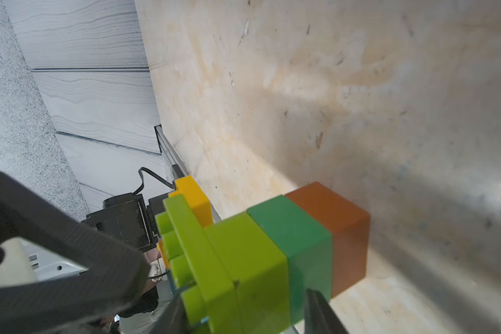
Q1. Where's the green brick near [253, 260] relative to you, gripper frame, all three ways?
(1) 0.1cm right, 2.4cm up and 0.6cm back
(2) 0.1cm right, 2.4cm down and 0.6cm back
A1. (1) 0.1cm right, 2.4cm up and 0.6cm back

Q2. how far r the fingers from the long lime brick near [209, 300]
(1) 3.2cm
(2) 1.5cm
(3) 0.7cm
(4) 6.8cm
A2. (1) 3.2cm

